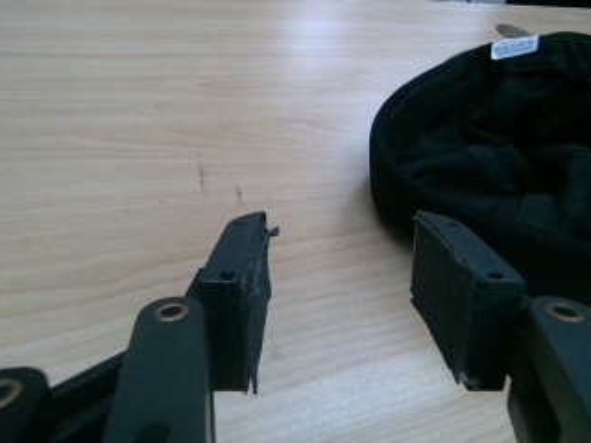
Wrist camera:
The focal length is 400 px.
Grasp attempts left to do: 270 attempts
what depth is the surface at <48, 115> at
=> Roughly 25.7 centimetres.
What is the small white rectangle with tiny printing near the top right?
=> It is a white label.
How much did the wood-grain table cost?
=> I can't tell what the table cost from this photo.
Tell me the distance from the camera to the cap seen at <545, 167>.
=> Depth: 25.9 centimetres.
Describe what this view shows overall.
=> The two black jaws of a gripper are open above a light wood-grain surface with a few dark marks. A black fabric cap lies on the right with its inside facing up. Nothing is held between the jaws.
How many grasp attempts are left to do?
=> 270 attempts
Give me the depth of the surface at <536, 277>.
=> Its depth is about 18.4 centimetres.
